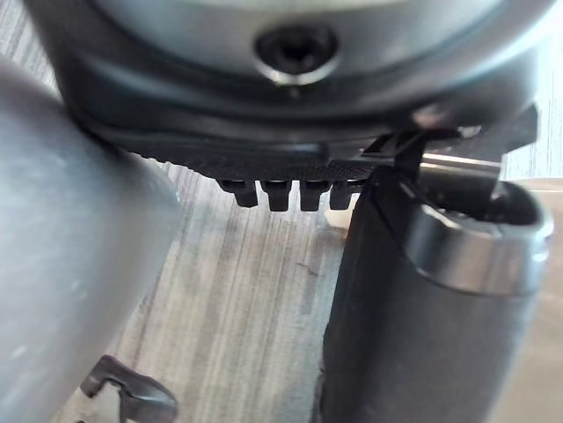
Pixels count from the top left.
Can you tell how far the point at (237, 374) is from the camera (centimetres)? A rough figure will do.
53
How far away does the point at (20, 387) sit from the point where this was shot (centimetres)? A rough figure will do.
5
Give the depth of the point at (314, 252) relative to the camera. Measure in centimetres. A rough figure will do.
54
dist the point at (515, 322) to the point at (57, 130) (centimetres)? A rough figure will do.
10
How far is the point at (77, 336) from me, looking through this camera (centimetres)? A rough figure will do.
6
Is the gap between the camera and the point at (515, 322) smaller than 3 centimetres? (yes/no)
no
